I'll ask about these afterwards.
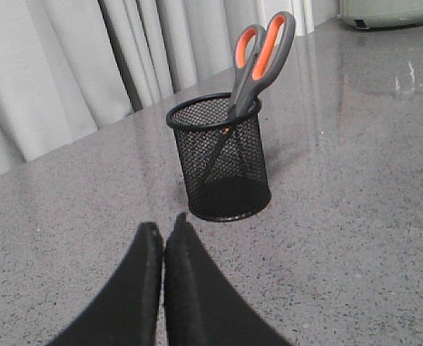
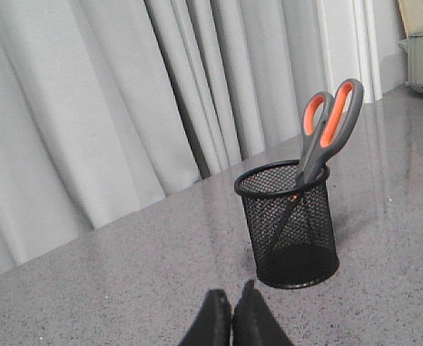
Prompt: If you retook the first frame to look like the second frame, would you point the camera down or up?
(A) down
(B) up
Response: (B)

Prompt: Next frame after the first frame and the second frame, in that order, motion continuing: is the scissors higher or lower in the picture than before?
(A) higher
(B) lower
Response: (B)

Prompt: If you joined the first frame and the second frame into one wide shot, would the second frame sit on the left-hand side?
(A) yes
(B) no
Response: (A)

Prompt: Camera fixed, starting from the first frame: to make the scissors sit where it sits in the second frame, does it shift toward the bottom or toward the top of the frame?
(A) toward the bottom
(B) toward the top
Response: (A)

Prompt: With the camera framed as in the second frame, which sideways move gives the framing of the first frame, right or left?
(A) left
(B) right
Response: (B)

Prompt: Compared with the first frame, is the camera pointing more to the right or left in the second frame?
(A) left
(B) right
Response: (A)

